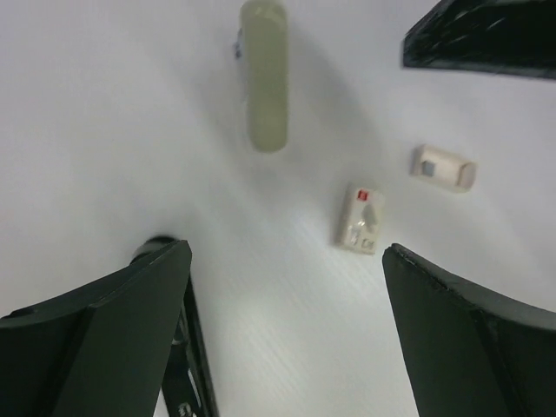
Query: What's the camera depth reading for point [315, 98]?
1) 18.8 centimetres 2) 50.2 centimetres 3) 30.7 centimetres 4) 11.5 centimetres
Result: 3
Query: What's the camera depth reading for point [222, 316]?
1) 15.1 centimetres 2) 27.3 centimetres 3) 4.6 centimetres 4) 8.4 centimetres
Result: 2
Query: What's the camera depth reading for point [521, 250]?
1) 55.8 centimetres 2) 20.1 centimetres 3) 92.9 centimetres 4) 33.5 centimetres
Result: 4
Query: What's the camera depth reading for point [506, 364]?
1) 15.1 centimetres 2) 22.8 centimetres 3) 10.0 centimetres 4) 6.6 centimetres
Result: 4
